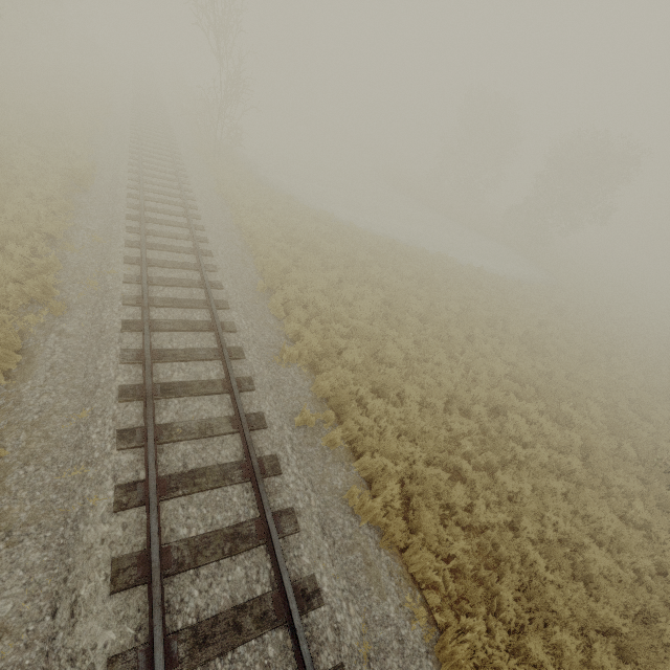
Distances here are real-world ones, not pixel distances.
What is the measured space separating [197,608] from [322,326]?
7.62 m

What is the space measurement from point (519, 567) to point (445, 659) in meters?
2.72

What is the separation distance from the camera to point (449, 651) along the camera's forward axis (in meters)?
4.76

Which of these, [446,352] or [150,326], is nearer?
[150,326]

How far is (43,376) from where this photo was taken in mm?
6109

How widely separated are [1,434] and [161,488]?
2.67 m

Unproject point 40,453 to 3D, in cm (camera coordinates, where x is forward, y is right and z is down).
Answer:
(508, -447, 180)

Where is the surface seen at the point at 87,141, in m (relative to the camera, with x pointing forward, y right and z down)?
(16.73, -12.37, -9.65)

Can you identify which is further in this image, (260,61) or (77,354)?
(260,61)

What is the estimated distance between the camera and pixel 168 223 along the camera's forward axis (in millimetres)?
11883

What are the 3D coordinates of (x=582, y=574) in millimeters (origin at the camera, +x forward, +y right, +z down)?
(7012, 5182, 5007)

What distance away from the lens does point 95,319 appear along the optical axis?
24.5 feet

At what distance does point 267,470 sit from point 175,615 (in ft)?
7.22

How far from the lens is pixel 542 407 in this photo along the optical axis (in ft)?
36.9

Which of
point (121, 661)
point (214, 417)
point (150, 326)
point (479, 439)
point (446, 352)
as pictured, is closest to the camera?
point (121, 661)

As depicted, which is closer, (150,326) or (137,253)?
(150,326)

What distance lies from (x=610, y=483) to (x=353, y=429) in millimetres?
8102

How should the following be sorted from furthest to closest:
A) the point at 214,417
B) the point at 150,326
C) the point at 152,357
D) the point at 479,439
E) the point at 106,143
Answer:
1. the point at 106,143
2. the point at 479,439
3. the point at 150,326
4. the point at 152,357
5. the point at 214,417

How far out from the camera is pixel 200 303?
894 centimetres

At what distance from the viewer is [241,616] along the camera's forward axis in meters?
4.23

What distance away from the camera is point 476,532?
23.5 ft
